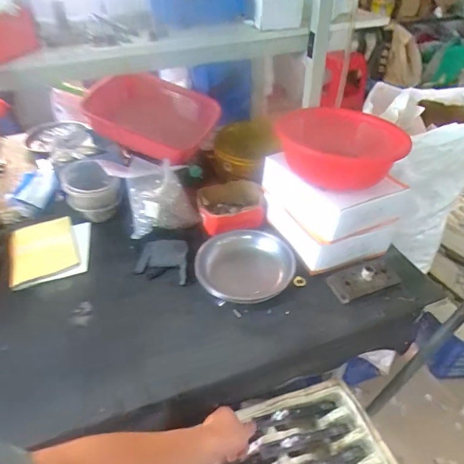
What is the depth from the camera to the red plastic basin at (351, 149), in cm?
82.4
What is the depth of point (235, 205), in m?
0.90
